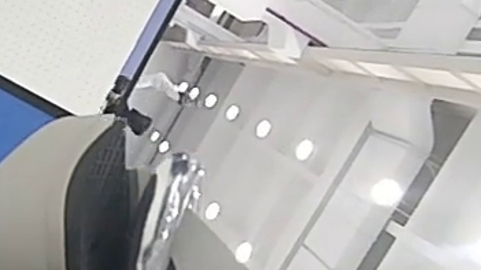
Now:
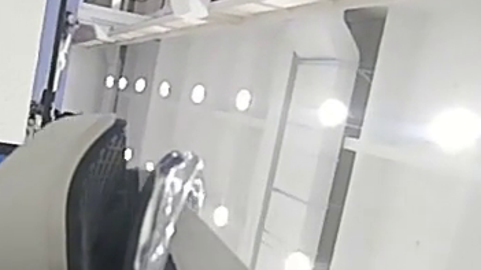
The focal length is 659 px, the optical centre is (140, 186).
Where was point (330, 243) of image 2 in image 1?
out of view
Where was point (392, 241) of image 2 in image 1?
out of view
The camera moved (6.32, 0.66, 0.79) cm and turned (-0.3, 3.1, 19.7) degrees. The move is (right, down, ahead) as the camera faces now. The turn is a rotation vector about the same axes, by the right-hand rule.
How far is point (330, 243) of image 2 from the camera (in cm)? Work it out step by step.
Same point in image 1: out of view, so can't triangulate
Estimated depth ≈ 893.0 cm
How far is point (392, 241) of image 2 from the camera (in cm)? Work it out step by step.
Same point in image 1: out of view, so can't triangulate
Estimated depth ≈ 804.6 cm
